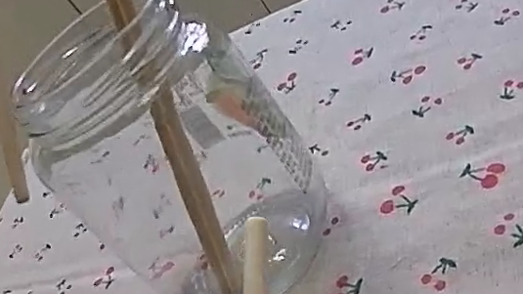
(1) Where would the jar at pixel [81, 103] land, top or bottom, once the image is given a quarter-turn counterclockwise?
Solution: bottom
(2) If a robot asked for the leftmost of the jar at pixel [81, 103] and the pale chopstick at pixel [184, 168] picked the jar at pixel [81, 103], did it make a mistake?
Solution: no
